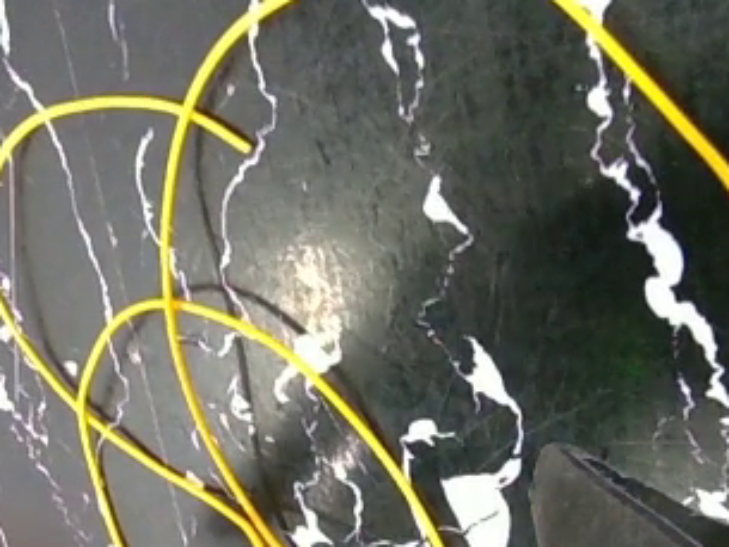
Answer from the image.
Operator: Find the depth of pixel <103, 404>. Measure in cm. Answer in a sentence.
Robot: The depth of pixel <103, 404> is 24.6 cm.
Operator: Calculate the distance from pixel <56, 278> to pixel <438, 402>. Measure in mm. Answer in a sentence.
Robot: Measured in 3D, the distance from pixel <56, 278> to pixel <438, 402> is 115 mm.
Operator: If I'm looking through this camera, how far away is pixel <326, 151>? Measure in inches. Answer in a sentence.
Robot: The range from the camera to pixel <326, 151> is 7.5 in.
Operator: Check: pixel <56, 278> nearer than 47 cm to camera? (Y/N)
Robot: Y
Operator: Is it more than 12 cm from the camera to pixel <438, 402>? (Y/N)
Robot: Y
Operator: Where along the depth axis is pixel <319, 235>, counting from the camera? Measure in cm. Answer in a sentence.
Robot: Pixel <319, 235> is at a depth of 19.5 cm.
